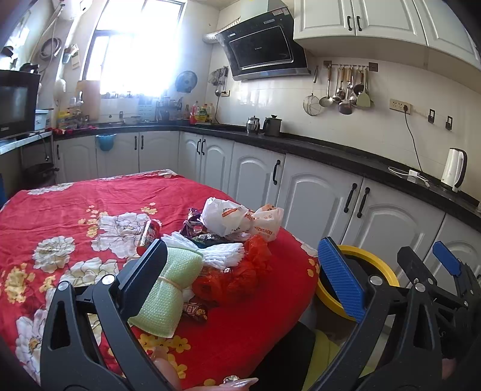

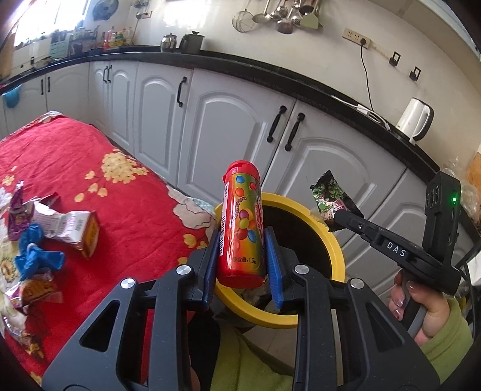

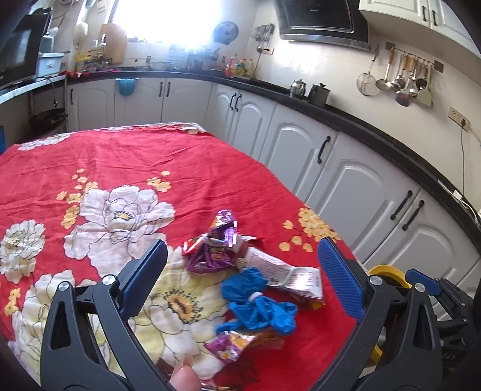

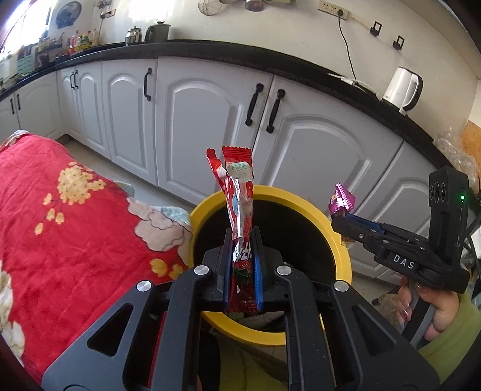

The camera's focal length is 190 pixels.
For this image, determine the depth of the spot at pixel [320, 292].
About 0.2 feet from the camera.
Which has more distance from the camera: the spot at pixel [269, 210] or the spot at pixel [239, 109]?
The spot at pixel [239, 109] is deeper.
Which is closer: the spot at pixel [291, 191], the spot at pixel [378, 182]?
The spot at pixel [378, 182] is closer.
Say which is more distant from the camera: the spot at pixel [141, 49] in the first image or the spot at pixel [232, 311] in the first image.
I'd go with the spot at pixel [141, 49] in the first image.
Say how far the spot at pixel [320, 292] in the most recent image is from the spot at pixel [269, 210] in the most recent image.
About 1.0 feet, straight-line.
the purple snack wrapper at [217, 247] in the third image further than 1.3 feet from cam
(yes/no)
No.
